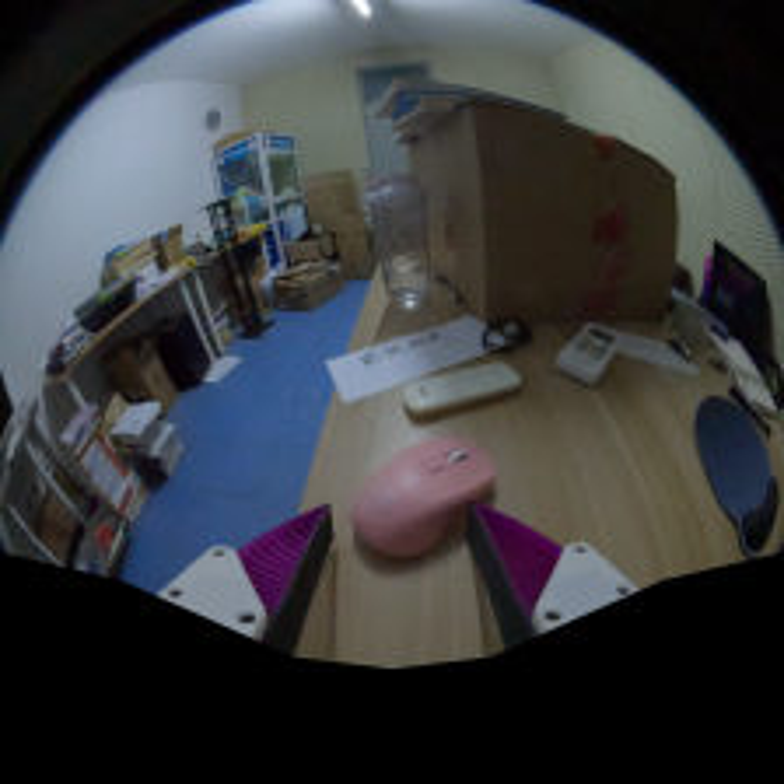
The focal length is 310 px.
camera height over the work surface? 202 millimeters
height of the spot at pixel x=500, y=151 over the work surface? 242 millimeters
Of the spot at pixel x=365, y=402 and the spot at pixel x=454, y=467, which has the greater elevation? the spot at pixel x=454, y=467
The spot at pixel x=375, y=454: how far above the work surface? 0 millimeters
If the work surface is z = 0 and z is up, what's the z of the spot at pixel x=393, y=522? 29 millimeters
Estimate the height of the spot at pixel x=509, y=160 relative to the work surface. 231 millimeters
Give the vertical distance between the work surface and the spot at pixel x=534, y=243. 122 millimeters
